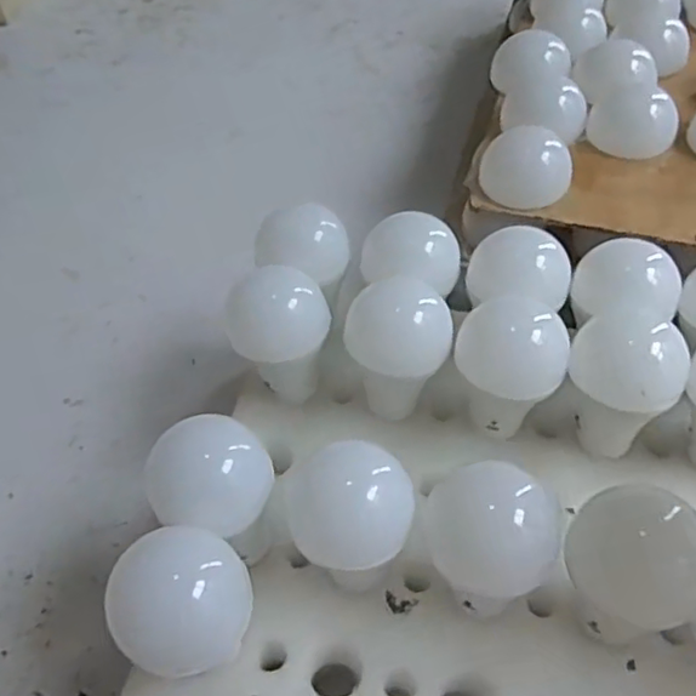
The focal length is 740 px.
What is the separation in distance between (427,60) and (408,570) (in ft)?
2.485

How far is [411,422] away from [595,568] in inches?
6.97

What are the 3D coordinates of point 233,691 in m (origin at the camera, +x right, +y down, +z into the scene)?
(-0.060, 0.179, 0.381)

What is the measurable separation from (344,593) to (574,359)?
19.3 cm

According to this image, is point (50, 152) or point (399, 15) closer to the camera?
point (50, 152)

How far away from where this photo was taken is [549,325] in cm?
44.1

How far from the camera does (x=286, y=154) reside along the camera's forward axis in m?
0.857

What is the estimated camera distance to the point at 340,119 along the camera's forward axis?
35.64 inches

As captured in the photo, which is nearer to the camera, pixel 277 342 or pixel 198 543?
pixel 198 543

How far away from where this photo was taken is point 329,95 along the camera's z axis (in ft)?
3.062

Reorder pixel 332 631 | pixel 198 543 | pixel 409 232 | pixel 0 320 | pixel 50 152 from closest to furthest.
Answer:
1. pixel 198 543
2. pixel 332 631
3. pixel 409 232
4. pixel 0 320
5. pixel 50 152

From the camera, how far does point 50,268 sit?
713 millimetres

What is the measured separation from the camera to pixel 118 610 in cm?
32.7

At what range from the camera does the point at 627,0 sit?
70.6 centimetres

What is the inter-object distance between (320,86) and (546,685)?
2.516ft

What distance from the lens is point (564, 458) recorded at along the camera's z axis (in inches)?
19.20

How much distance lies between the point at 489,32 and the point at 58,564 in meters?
0.865

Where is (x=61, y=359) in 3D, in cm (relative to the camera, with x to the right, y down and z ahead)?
(-24.7, 1.0, 62.8)

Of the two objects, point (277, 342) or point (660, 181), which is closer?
point (277, 342)

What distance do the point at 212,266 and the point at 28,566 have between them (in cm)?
33.4

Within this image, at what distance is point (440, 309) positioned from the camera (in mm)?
454

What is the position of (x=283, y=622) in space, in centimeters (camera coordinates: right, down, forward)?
(-3.6, 15.3, 40.8)

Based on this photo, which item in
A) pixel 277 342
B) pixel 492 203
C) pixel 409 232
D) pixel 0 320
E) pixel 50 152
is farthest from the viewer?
pixel 50 152
